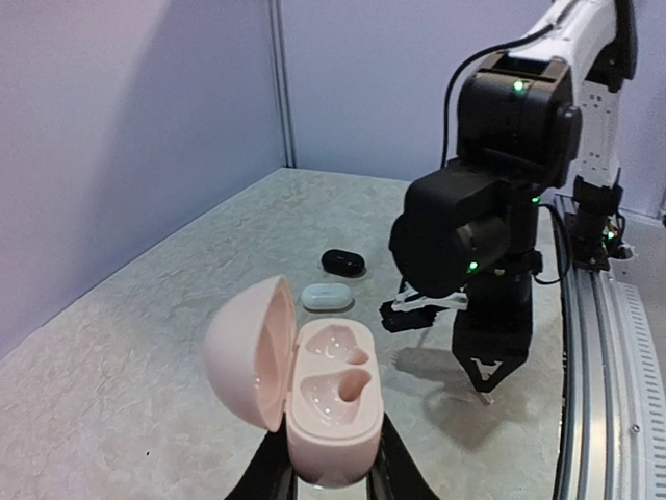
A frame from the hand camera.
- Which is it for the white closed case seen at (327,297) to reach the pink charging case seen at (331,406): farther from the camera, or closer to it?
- Closer
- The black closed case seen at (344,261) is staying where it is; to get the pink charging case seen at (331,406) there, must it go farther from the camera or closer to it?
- Farther
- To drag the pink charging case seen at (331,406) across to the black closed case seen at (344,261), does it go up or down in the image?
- Up
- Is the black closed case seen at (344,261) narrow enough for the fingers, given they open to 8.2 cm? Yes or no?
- Yes
